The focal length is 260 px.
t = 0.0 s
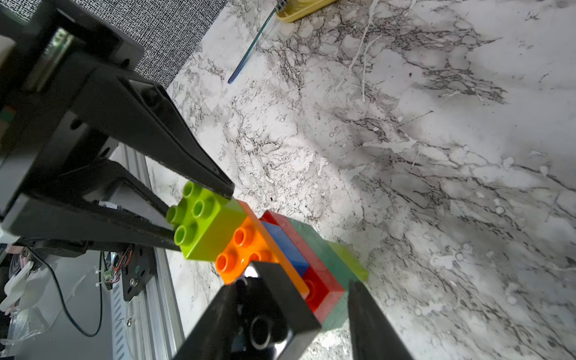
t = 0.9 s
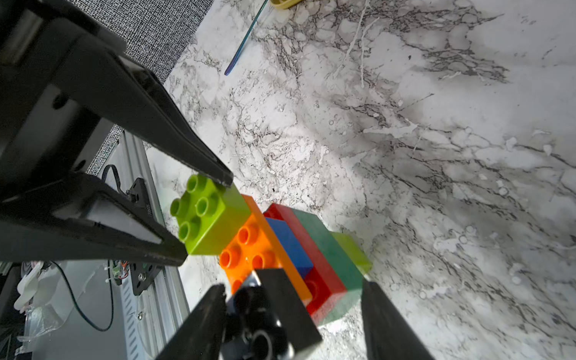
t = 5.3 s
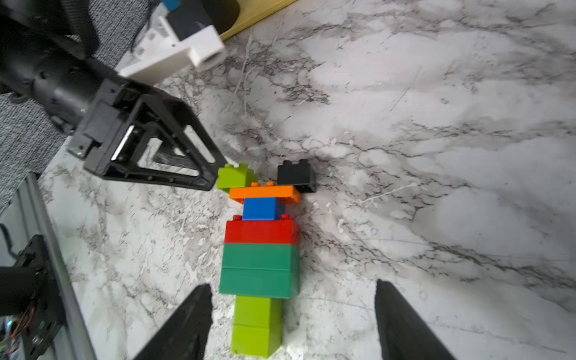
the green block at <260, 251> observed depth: 8.9 inches
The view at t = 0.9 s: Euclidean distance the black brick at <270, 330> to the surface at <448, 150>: 7.3 inches
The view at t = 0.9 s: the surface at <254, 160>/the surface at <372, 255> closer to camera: the surface at <372, 255>
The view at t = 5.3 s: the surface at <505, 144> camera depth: 7.8 inches
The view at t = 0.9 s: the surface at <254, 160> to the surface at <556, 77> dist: 11.4 inches
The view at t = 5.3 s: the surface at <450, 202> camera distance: 8.1 inches
